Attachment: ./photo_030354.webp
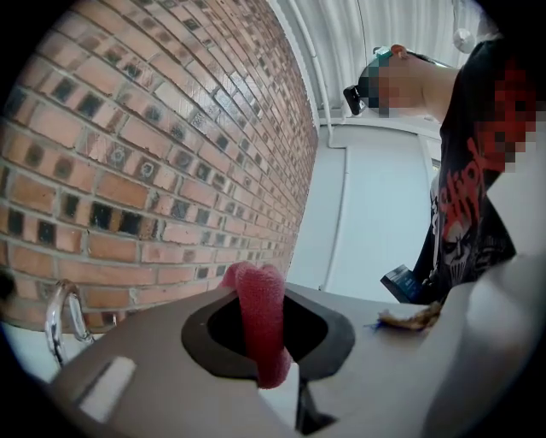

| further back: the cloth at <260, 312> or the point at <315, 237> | point at <315, 237> |
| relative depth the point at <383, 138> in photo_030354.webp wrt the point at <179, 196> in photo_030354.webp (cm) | 82.5 |
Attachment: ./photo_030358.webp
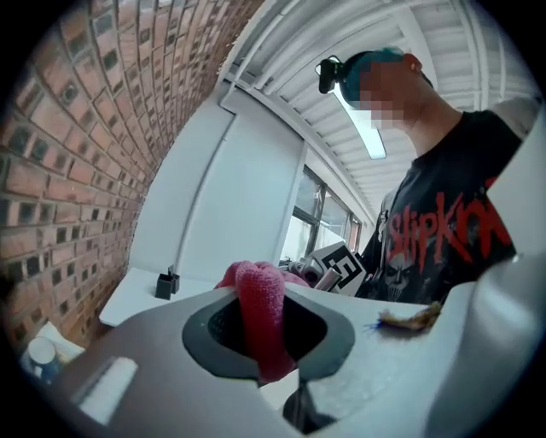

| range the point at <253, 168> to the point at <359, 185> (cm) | 250.8 |
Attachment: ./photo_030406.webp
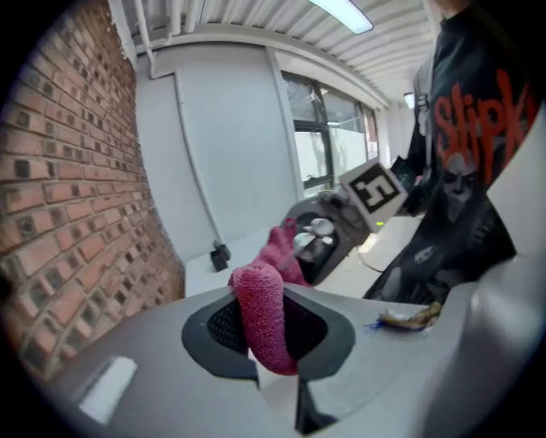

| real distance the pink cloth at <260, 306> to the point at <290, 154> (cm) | 139.3 |
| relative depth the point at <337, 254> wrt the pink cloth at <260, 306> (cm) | 9.7 |
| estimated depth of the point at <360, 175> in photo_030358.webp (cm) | 224.1 |
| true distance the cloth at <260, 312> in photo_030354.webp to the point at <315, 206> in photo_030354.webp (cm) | 132.4 |
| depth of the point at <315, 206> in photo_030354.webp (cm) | 131.4 |
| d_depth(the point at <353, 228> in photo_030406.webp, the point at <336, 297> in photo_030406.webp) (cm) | 9.7 |
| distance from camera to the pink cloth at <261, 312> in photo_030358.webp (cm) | 6.9 |
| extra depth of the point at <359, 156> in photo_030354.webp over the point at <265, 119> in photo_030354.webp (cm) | 68.8 |
